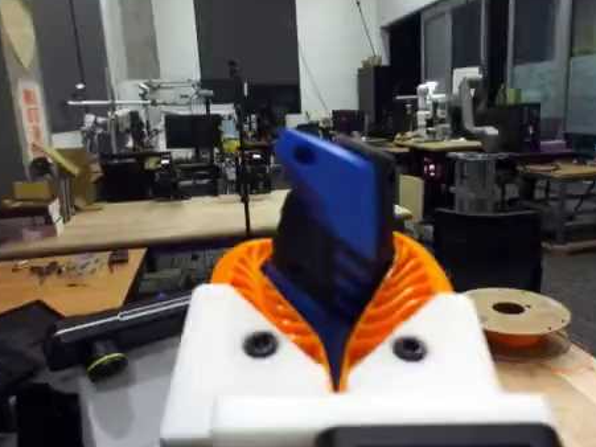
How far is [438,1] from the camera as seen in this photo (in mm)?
6130

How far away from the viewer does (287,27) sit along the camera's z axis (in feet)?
19.811

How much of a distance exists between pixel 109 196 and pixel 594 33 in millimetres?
4868

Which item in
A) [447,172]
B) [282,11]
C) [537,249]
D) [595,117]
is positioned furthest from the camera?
[282,11]

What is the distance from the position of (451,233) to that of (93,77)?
4.028m

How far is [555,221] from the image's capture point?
12.949 feet

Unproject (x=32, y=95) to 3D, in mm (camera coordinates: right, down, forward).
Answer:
(-1683, -813, 3147)

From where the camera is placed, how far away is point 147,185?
10.647 ft

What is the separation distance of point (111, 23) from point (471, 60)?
4.120 metres

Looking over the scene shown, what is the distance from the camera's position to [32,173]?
281.5 cm

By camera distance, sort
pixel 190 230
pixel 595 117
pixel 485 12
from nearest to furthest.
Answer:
pixel 190 230, pixel 595 117, pixel 485 12

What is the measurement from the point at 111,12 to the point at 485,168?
4131 millimetres

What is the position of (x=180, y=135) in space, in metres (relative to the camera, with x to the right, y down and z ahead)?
(-0.937, -0.706, 3.914)

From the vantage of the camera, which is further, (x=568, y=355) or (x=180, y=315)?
(x=568, y=355)

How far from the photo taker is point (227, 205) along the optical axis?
2634 millimetres

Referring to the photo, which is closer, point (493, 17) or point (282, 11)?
point (493, 17)

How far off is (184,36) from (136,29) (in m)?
0.616

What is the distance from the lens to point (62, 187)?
2617 millimetres

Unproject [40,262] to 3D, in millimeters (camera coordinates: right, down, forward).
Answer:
(-912, 138, 1769)

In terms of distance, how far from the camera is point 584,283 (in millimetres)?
3187

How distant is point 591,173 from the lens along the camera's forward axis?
3.569 metres

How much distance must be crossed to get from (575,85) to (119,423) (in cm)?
582.4

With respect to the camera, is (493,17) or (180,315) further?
(493,17)
